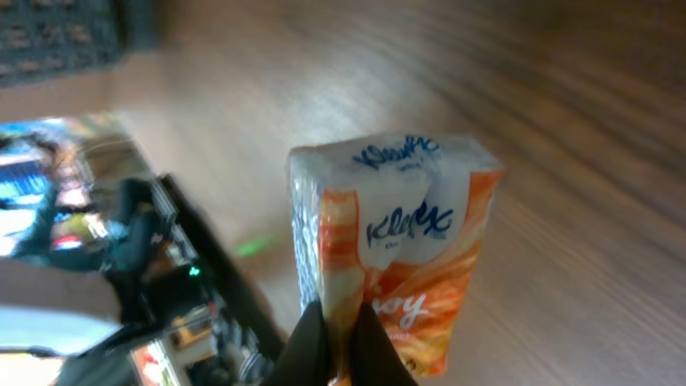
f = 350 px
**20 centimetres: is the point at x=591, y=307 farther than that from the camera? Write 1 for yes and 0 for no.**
0

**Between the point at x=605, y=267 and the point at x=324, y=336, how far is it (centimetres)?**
About 10.2 centimetres.

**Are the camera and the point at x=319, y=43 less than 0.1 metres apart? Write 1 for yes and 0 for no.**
0

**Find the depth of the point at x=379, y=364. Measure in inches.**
About 2.4 inches.

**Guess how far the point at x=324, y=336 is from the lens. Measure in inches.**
About 3.0 inches.

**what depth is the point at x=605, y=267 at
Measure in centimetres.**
About 11.7 centimetres.

